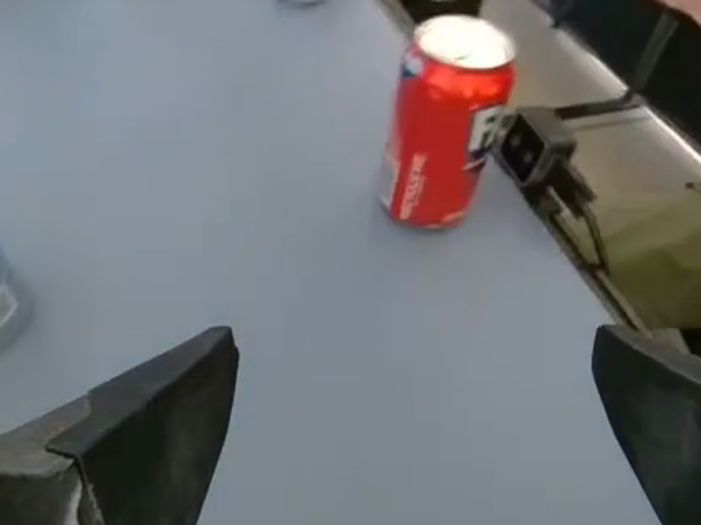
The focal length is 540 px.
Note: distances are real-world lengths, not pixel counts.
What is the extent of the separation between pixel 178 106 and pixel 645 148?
2039mm

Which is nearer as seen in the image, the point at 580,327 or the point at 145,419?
the point at 145,419

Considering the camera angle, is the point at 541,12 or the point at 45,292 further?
the point at 541,12

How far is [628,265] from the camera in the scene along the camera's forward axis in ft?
1.276

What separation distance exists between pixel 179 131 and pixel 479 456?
31.5cm

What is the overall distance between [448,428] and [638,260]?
0.710 ft

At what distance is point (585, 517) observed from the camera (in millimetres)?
260

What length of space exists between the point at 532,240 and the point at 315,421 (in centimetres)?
21.1

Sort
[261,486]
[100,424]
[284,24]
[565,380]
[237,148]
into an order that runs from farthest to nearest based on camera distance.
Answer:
[284,24]
[237,148]
[565,380]
[261,486]
[100,424]

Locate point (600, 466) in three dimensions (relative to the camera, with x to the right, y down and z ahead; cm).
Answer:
(13.3, 10.8, 27.9)

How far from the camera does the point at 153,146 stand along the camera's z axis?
1.320 ft

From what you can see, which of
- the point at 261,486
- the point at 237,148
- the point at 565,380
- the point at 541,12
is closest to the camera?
the point at 261,486

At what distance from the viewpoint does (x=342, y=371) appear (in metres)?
0.302

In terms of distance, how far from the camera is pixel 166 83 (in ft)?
1.473

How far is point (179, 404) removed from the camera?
0.270 ft

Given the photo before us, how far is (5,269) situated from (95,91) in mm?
213

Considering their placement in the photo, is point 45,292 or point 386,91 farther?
point 386,91

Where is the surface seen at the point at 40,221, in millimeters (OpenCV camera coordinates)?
(-199, -27, 348)

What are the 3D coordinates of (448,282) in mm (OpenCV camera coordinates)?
(65, 13, 354)

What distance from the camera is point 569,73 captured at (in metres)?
2.264

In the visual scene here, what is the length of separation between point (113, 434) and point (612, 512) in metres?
0.274

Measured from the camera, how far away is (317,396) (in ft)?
0.952

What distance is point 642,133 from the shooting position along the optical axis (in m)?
2.068
